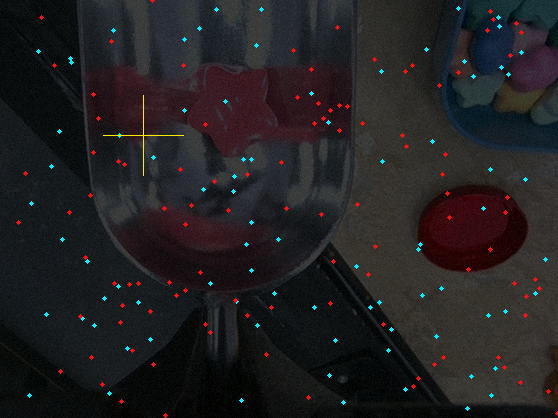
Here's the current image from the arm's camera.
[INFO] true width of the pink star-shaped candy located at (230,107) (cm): 2
